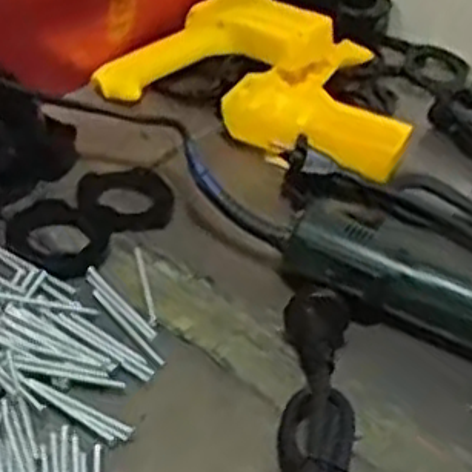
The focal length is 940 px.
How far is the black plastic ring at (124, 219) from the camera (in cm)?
58.2
